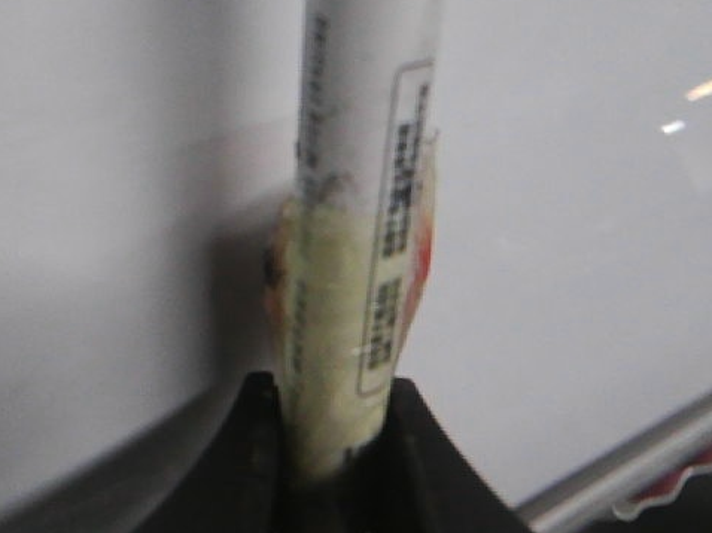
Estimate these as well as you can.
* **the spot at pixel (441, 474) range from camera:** 87 millimeters
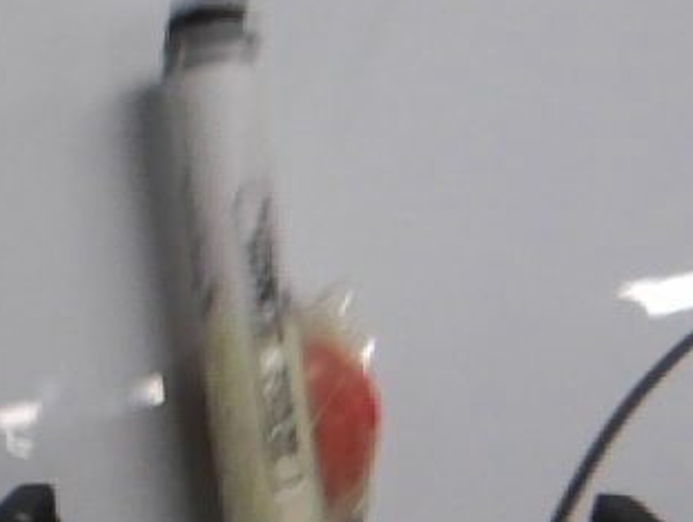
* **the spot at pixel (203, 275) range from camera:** 159 millimeters
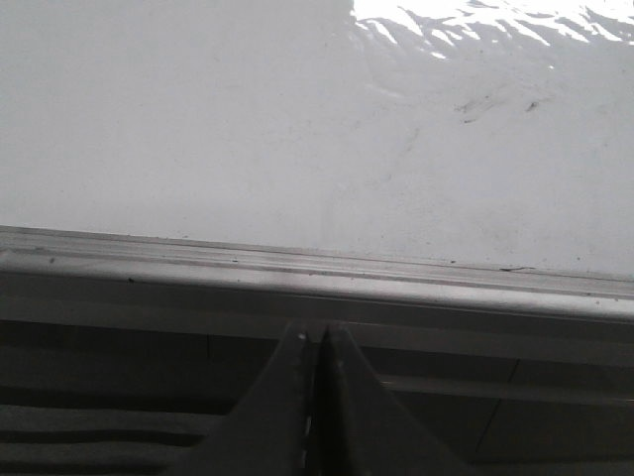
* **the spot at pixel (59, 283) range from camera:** 194 millimeters
